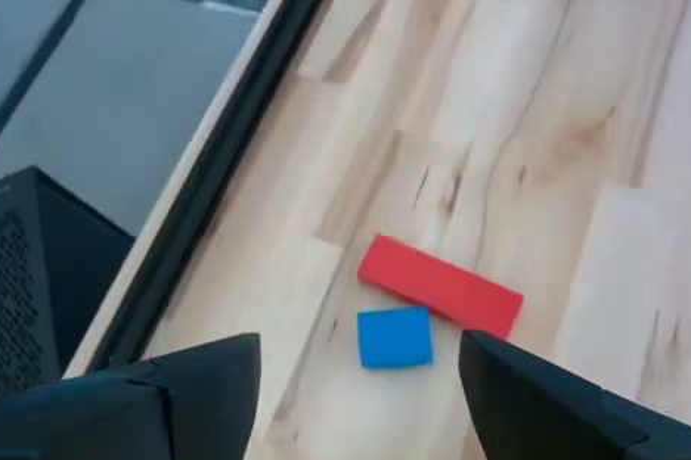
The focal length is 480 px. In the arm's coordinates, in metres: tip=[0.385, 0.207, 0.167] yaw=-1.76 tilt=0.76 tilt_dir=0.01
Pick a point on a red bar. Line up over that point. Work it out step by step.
Red bar: at (440, 285)
Spot straight below the gripper: (391, 421)
Offset right in the picture ≈ 0.032 m
Offset up in the picture ≈ 0.072 m
Picture right, in the arm's axes = (cos(yaw), sin(yaw)) = (cos(-1.76), sin(-1.76)) = (-0.188, -0.982)
Picture up, in the arm's axes = (-sin(yaw), cos(yaw)) = (0.982, -0.188)
Move = offset right × picture right + offset up × picture up = 0.032 × (-0.188, -0.982) + 0.072 × (0.982, -0.188) = (0.065, -0.045) m
Goal = tip + move = (0.385, 0.207) + (0.065, -0.045) = (0.450, 0.162) m
Length of the move = √(0.065² + (-0.045)²) = 0.079 m
Lined up before moving (within 0.02 m)? 0.079 ≥ 0.02, so no
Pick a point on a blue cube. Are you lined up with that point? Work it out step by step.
Blue cube: at (393, 338)
Spot straight below the gripper: (391, 421)
Offset right in the picture ≈ 0.004 m
Offset up in the picture ≈ 0.042 m
Picture right, in the arm's axes = (cos(yaw), sin(yaw)) = (cos(-1.76), sin(-1.76)) = (-0.188, -0.982)
Picture up, in the arm's axes = (-sin(yaw), cos(yaw)) = (0.982, -0.188)
Move = offset right × picture right + offset up × picture up = 0.004 × (-0.188, -0.982) + 0.042 × (0.982, -0.188) = (0.040, -0.012) m
Goal = tip + move = (0.385, 0.207) + (0.040, -0.012) = (0.425, 0.195) m
Length of the move = √(0.040² + (-0.012)²) = 0.042 m
Lined up (within 0.02 m)? 0.042 ≥ 0.02, so no
